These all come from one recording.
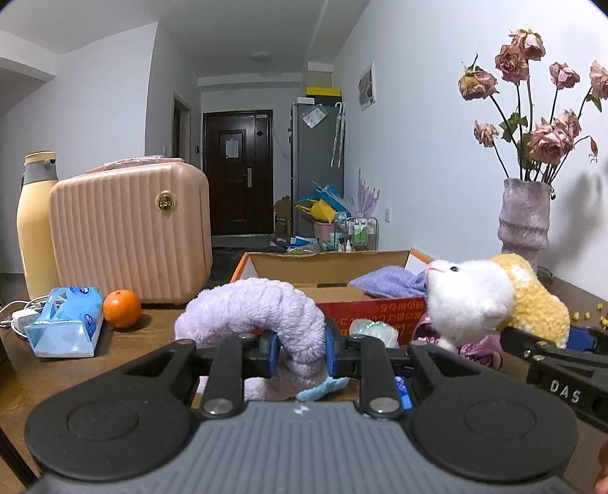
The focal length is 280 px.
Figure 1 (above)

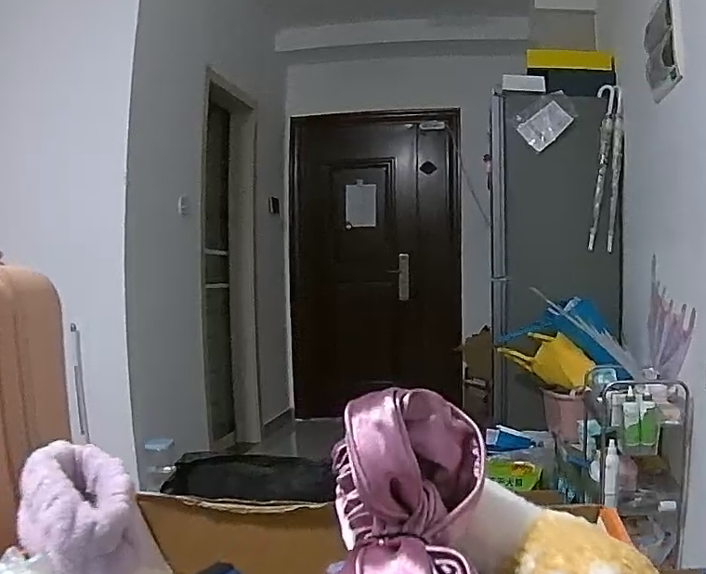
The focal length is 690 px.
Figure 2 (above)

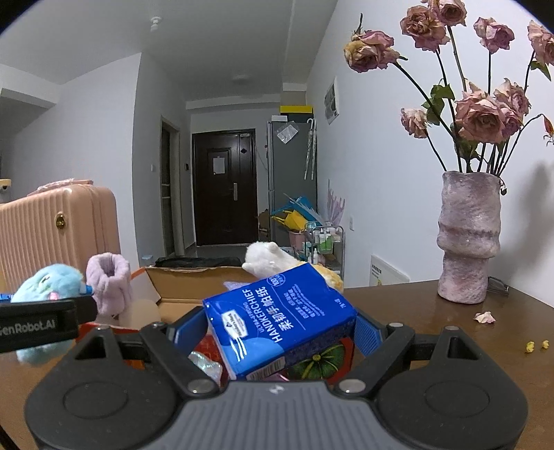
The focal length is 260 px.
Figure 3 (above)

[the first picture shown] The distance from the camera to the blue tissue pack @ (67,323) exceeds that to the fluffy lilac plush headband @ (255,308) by 13.2 centimeters.
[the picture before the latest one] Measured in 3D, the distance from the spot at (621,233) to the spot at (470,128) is 202.2 centimeters.
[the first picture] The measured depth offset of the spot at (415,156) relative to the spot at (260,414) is 136.4 centimeters.
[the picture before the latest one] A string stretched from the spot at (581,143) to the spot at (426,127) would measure 194.3 centimeters.
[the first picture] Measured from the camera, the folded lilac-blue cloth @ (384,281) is 39.2 centimeters away.
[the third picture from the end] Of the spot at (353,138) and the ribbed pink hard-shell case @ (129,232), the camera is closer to the ribbed pink hard-shell case @ (129,232).
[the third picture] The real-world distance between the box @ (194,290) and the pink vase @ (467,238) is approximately 49.7 centimeters.
